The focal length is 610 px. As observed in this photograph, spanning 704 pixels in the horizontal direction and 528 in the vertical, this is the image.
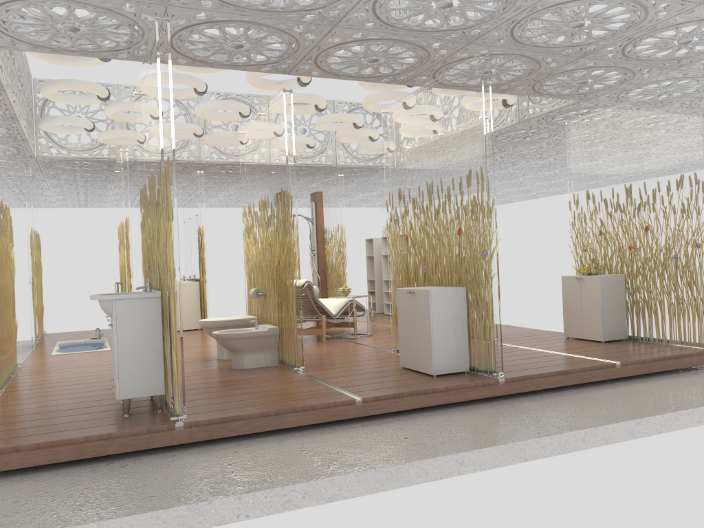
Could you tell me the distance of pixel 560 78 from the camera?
6324mm

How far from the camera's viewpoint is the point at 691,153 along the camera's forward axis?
235 inches

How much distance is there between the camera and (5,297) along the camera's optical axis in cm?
564

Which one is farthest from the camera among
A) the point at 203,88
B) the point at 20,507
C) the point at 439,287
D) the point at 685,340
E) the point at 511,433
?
the point at 203,88

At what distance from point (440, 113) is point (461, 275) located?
4.82 feet

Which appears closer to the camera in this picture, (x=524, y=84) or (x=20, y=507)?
(x=20, y=507)

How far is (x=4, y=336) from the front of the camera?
5.49 m

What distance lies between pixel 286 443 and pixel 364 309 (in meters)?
5.03

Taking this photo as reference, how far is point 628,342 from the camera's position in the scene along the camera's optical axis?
6.61 meters

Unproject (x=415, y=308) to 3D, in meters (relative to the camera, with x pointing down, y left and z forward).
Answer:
(0.38, -0.55, 5.27)

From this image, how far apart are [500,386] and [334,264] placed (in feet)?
22.2

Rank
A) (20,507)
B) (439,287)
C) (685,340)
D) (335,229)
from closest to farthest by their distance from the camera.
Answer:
(20,507) → (439,287) → (685,340) → (335,229)

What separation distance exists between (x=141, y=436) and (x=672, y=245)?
5311mm

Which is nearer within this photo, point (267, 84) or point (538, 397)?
point (538, 397)

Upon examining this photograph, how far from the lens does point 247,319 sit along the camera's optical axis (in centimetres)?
661

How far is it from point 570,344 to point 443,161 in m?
2.61

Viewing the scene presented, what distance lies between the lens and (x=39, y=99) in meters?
9.31

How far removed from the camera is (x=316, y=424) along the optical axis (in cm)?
434

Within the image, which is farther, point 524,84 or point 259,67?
point 524,84

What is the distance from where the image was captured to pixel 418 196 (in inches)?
232

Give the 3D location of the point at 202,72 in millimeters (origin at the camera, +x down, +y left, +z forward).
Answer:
(-1965, 1534, 6256)

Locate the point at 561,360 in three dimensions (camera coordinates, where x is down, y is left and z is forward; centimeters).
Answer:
(89, -192, 560)

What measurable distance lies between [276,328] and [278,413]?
1881 mm
